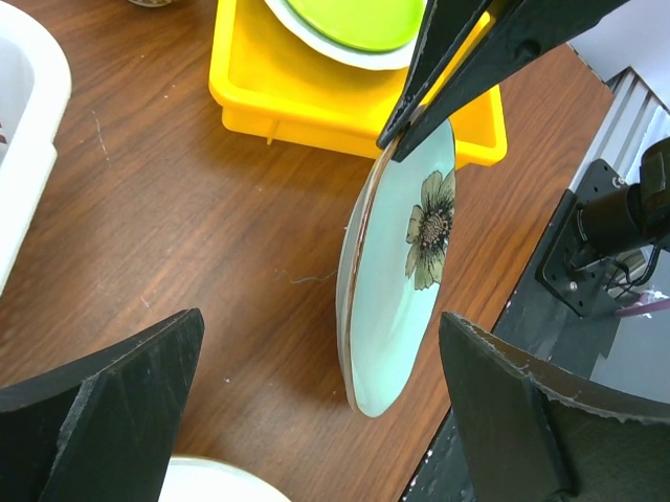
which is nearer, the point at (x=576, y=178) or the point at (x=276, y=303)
the point at (x=276, y=303)
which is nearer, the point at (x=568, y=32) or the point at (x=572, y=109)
the point at (x=568, y=32)
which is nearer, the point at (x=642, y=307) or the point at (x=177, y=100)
the point at (x=177, y=100)
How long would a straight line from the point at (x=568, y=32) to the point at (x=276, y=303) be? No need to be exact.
0.24 m
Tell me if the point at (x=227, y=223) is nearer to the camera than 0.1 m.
no
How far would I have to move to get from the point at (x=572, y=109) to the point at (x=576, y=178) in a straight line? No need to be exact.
0.10 m
